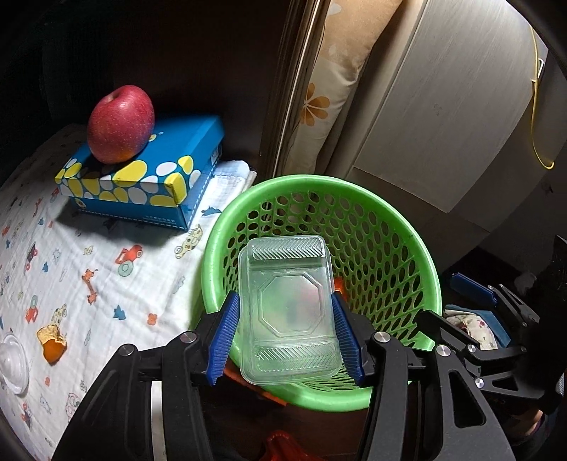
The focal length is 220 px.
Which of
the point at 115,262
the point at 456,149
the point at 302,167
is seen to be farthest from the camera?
the point at 302,167

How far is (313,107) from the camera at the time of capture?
1.640 feet

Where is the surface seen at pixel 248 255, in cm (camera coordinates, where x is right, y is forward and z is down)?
(-2.2, 13.8, 0.9)

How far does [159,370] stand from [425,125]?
0.59 m

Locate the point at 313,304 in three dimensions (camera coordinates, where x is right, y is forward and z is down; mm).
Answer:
(18, 124, 37)

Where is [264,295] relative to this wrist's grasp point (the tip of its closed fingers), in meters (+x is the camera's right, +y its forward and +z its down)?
(-0.011, -0.005, -0.003)

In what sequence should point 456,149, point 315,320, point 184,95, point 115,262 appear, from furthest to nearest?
point 456,149, point 184,95, point 115,262, point 315,320

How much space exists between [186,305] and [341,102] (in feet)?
1.89

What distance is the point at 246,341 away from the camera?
0.375 ft

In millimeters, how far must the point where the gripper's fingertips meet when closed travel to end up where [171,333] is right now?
128

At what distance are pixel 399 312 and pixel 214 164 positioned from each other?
0.34m

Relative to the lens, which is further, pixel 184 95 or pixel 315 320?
pixel 184 95

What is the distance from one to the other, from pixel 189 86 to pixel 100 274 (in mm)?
275

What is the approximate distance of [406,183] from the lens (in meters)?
0.52

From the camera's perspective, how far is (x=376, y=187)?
0.57 m

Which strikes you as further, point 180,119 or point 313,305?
point 180,119

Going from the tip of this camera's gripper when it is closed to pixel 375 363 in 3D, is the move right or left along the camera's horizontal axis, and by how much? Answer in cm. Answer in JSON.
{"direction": "right", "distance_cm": 3.4}

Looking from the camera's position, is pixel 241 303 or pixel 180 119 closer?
pixel 241 303

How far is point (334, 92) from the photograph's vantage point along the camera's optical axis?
17.76 inches

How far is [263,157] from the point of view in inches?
12.97

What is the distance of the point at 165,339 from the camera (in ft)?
0.57

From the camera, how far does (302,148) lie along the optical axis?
619mm

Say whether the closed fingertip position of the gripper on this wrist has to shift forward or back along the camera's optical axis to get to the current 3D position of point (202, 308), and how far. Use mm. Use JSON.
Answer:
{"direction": "forward", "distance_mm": 76}

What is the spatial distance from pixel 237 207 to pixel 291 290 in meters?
0.12

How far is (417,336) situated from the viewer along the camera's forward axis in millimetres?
194

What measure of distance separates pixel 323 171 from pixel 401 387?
87.0 cm

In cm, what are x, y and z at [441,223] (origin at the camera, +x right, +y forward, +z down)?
(54.7, 60.9, -6.1)
